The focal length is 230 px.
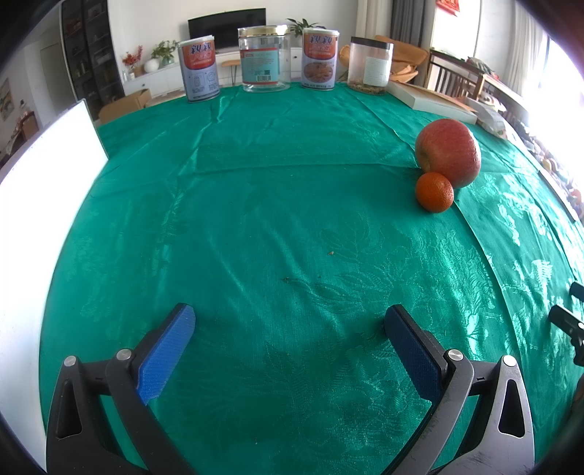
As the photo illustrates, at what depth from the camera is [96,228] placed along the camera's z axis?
14.9cm

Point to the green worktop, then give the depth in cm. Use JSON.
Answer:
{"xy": [274, 205], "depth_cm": 16.0}

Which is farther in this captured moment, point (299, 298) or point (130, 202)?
point (130, 202)

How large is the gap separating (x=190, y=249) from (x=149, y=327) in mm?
58

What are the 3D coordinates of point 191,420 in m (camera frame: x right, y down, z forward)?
(-0.049, 0.088, 0.077)

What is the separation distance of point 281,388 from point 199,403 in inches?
1.65

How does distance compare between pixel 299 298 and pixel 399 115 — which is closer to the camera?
pixel 299 298

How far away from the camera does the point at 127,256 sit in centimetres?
13.3

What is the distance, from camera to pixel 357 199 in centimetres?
16.5

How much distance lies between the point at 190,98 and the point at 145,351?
40.7cm

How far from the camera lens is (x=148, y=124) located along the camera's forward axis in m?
0.277

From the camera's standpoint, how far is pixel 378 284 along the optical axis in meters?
0.124

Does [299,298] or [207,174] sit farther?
[207,174]

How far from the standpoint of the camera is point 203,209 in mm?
158

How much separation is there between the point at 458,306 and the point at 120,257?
0.236m

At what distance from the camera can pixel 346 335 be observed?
10.7 centimetres

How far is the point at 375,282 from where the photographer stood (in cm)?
12.4

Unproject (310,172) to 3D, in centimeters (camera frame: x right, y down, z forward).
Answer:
(1.8, -5.9, 18.3)
